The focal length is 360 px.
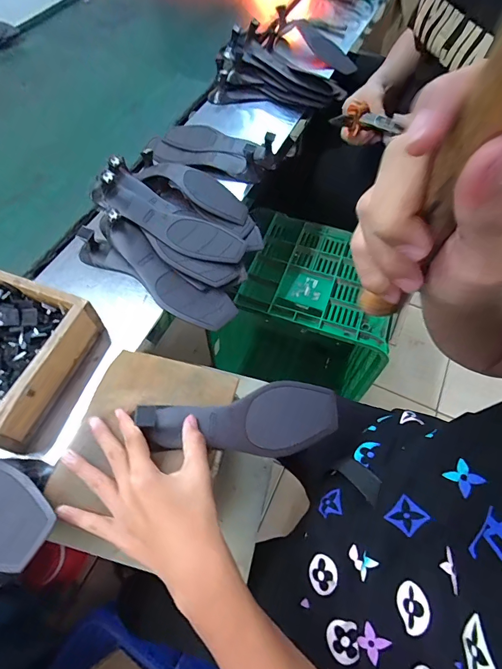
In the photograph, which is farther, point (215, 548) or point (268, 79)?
point (268, 79)

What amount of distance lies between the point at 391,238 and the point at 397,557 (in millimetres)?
320

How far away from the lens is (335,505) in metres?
0.41

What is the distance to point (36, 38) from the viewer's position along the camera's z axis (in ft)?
3.04

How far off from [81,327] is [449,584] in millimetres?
447

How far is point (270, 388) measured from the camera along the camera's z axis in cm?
42.4

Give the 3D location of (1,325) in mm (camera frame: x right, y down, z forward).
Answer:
(-302, -11, 441)

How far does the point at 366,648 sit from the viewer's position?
0.33 meters

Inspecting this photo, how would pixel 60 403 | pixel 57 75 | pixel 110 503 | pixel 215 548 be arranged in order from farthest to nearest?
pixel 57 75
pixel 60 403
pixel 110 503
pixel 215 548

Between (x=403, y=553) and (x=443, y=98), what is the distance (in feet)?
1.19

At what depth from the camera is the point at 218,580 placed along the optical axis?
0.30m

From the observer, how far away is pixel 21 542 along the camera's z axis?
1.046 feet

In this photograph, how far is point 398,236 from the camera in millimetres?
151

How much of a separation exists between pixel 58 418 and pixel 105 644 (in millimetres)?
555

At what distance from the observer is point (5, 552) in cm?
31.7

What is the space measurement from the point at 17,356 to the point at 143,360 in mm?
146

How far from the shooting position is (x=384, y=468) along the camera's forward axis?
1.319ft

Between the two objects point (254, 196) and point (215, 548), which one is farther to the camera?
point (254, 196)

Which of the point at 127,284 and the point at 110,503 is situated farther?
the point at 127,284

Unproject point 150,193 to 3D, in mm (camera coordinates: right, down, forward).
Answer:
(-151, -210, 544)

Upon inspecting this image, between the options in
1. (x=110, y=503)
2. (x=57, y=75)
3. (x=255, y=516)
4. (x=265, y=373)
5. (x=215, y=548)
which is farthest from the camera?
(x=265, y=373)

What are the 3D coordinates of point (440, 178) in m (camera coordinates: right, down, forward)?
(0.071, -0.059, 0.137)

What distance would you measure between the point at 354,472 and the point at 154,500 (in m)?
0.21
